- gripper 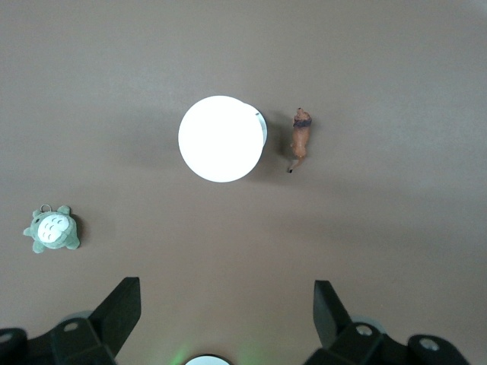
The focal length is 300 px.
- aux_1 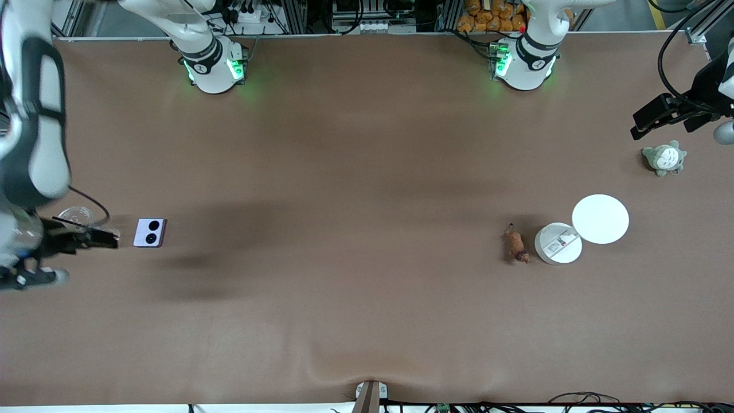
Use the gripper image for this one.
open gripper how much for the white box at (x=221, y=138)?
The white box at (x=221, y=138): about 11.5 cm.
